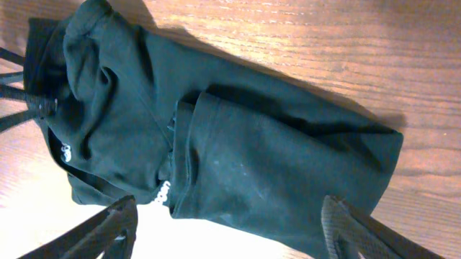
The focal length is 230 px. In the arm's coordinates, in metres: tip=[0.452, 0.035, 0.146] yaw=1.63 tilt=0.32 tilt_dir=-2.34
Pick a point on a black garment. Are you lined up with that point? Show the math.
Black garment: pixel (264, 148)
Where the gripper would land: (257, 143)
Gap right in the image ≈ 0.007 m
Gap up in the image ≈ -0.004 m
Image right, in the arm's axes = (cos(yaw), sin(yaw)) = (cos(1.63), sin(1.63)) = (-0.059, 0.998)
Image up, in the arm's axes = (-sin(yaw), cos(yaw)) = (-0.998, -0.059)
Move = gap right · image right + gap up · image up = 0.007 · (-0.059, 0.998) + (-0.004) · (-0.998, -0.059) = (0.004, 0.007) m
Target = tip + move = (0.452, 0.035) + (0.004, 0.007) = (0.456, 0.042) m
Distance to move = √(0.004² + 0.007²) = 0.008 m
Lined up (within 0.02 m)? 0.008 < 0.02, so yes
